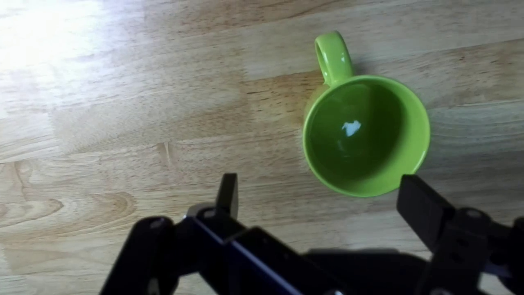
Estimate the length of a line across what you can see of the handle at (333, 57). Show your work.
Actual span ≈ 3.8 cm
Endpoints: (327, 33), (340, 83)
Apparent span = √((340 - 327)² + (83 - 33)²) = 52 px
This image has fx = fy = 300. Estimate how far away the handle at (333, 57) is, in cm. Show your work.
Distance = focal length × actual span / apparent span = 300 × 3.8 / 52 = 21.9 cm
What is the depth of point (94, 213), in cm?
36.3
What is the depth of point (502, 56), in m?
0.268
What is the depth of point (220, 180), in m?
0.332
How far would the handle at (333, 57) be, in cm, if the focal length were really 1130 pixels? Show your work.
Distance = focal length × actual span / apparent span = 1130 × 3.8 / 52 = 82.6 cm
